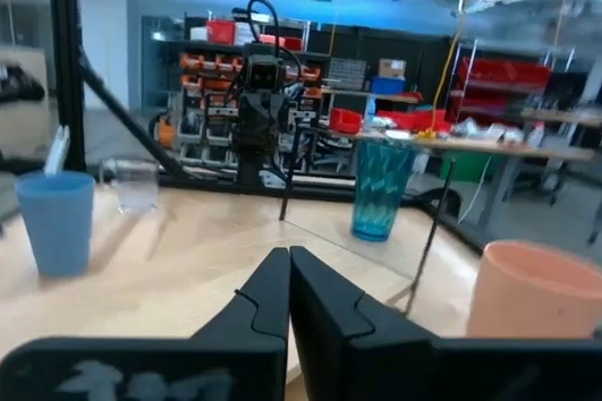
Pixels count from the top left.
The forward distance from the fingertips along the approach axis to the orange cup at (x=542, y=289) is 10.3 cm.
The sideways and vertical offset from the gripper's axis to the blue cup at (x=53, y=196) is 21.3 cm to the left and 7.3 cm down.
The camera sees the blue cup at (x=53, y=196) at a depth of 37.4 cm.
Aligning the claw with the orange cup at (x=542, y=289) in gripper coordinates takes 17.7 cm to the right and 8.1 cm down.
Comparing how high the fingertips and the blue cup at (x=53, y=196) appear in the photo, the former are lower.
